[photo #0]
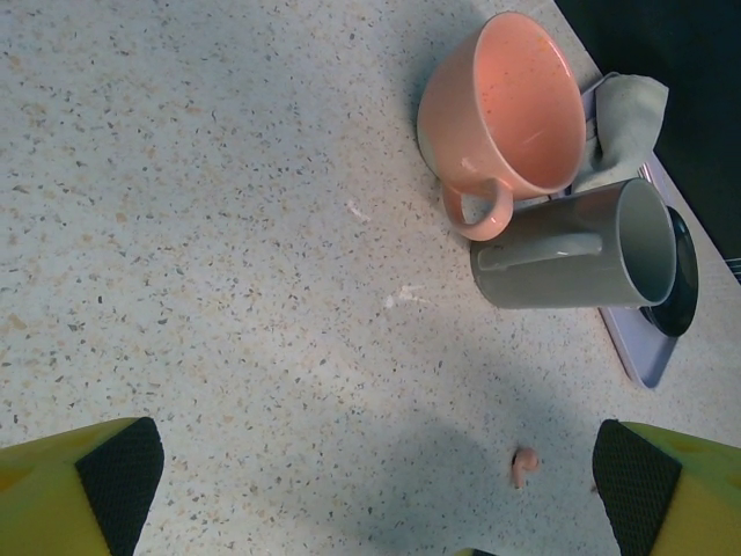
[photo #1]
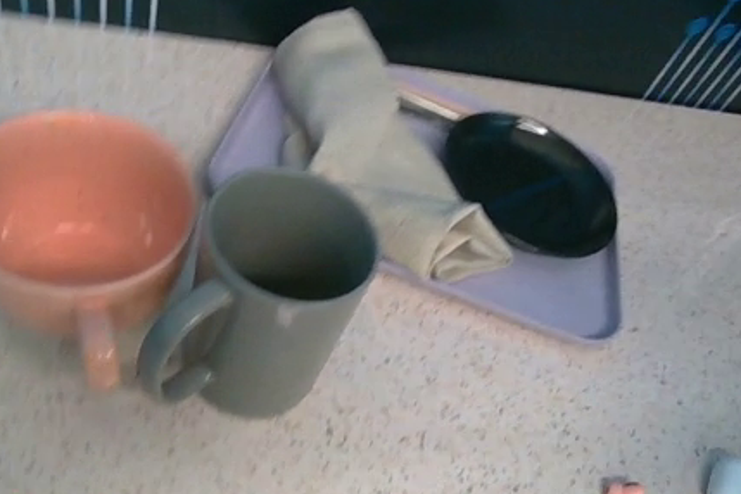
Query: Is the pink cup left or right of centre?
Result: Left
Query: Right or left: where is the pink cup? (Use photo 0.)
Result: Right
